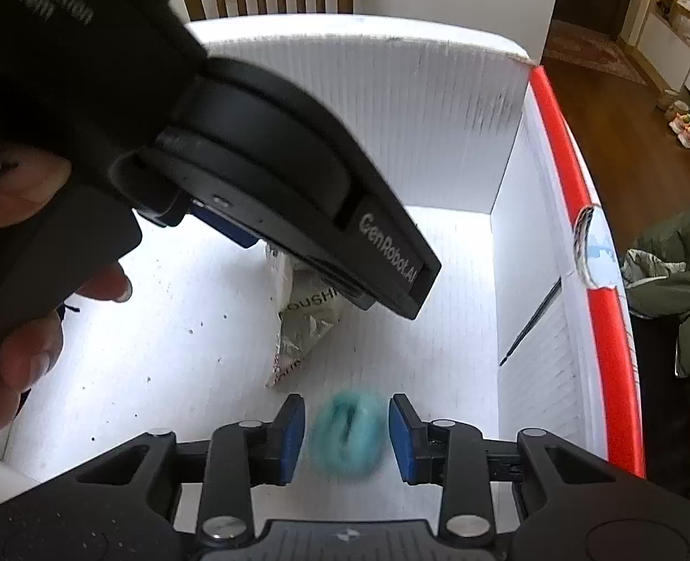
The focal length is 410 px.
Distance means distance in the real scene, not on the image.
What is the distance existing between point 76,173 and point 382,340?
0.527 feet

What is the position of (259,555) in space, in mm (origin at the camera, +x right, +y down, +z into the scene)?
(-12, 38, 48)

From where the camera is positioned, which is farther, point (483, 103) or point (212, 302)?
point (212, 302)

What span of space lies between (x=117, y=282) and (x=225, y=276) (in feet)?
0.403

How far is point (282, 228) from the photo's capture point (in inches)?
3.07

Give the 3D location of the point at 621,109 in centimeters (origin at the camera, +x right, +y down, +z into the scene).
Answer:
(135.8, -86.8, 159.4)

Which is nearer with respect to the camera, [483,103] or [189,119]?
[189,119]

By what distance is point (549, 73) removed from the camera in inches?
68.24

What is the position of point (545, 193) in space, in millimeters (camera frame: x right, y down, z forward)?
(76, -34, 144)

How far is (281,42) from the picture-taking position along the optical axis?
170mm

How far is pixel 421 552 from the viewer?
0.160 ft

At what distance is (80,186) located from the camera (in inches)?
2.87

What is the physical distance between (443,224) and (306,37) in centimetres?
13.1

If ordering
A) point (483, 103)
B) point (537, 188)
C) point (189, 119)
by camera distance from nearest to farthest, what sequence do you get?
1. point (189, 119)
2. point (537, 188)
3. point (483, 103)

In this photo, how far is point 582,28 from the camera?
6.783 ft

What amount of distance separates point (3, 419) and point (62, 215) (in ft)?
0.178

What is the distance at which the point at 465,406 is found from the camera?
183 mm

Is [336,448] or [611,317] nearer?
[611,317]

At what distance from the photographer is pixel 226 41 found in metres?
0.172

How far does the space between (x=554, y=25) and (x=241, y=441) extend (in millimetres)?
2907

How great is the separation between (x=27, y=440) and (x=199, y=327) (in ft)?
0.422

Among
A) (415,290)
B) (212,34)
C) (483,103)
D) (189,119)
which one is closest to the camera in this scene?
(189,119)

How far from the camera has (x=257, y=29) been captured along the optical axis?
16.18 inches
